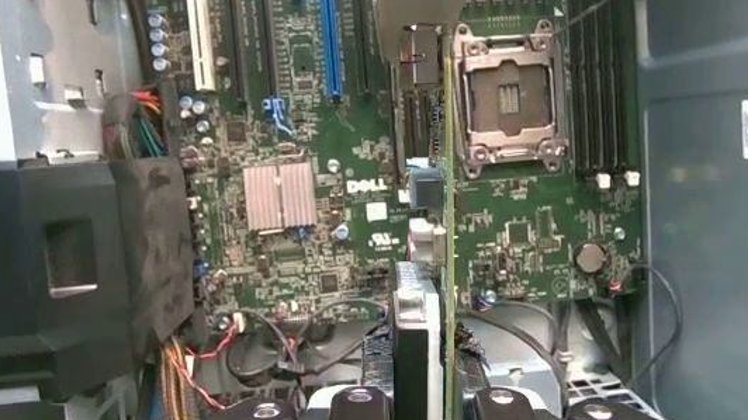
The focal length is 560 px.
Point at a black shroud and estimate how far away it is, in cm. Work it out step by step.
Pixel: (73, 264)
Endpoints: (63, 165), (71, 396)
Apparent span = sqrt((71 - 63)^2 + (396 - 165)^2) = 231 px
Real span: about 9.9 cm
Distance from the camera = focal length * real span / apparent span = 560 * 9.9 / 231 = 24.0 cm
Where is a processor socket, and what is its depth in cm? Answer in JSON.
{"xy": [511, 100], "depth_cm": 37.2}
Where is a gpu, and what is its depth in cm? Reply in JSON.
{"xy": [422, 333], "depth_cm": 12.6}
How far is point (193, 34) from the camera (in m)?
0.342
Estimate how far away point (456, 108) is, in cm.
37.0
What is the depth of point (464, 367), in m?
0.133
